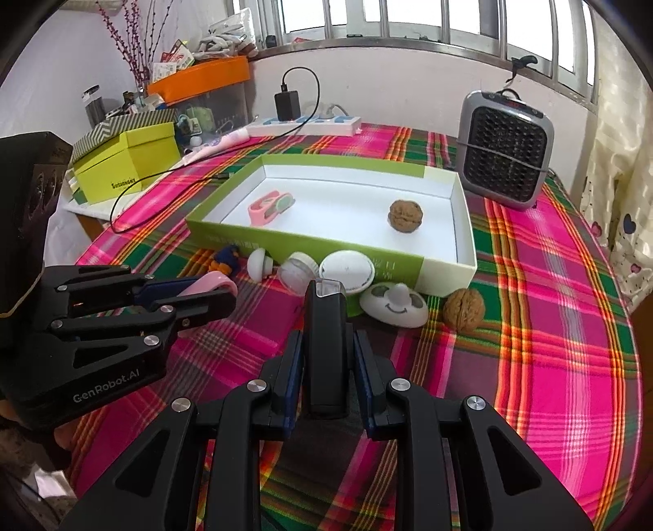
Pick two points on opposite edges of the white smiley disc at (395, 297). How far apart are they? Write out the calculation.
Actual span ≈ 2.6 cm
Opposite edges: (389, 324), (400, 282)
Apparent span = √((400 - 389)² + (324 - 282)²) = 43 px
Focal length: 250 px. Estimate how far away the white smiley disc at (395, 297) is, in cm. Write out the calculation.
Depth = focal length × actual span / apparent span = 250 × 2.6 / 43 = 15.1 cm
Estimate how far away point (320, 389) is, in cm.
9.4
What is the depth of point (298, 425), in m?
0.121
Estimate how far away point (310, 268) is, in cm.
16.8
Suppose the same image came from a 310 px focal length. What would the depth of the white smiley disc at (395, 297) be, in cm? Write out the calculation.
Depth = focal length × actual span / apparent span = 310 × 2.6 / 43 = 18.7 cm
